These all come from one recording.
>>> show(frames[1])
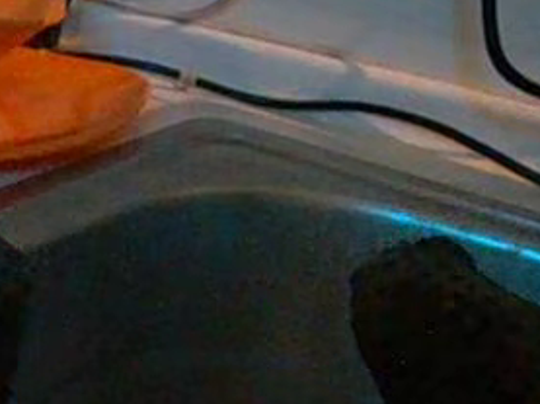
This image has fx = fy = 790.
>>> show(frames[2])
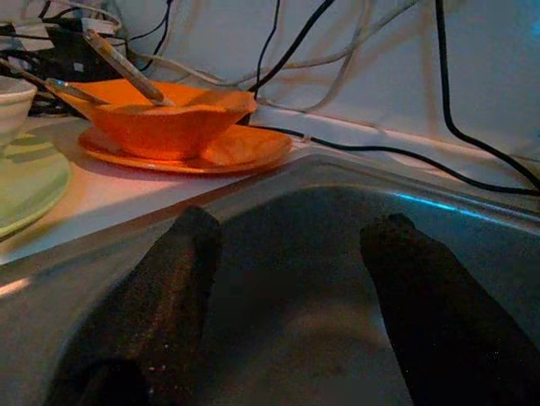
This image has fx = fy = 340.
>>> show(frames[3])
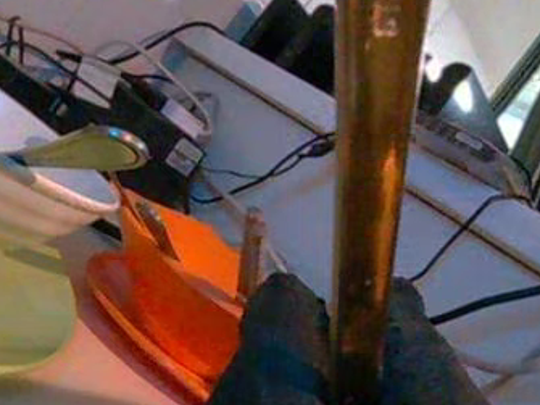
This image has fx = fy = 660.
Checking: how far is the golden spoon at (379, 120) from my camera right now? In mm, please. 59mm
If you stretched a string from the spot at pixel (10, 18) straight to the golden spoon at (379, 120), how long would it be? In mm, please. 758mm
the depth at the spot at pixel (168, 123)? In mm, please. 714mm
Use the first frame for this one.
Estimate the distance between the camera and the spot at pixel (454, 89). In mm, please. 439mm
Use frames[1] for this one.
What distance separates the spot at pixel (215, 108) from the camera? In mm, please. 444mm
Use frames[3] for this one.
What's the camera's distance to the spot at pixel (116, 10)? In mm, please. 838mm
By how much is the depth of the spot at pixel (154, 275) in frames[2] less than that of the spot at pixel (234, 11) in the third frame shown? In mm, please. 873mm
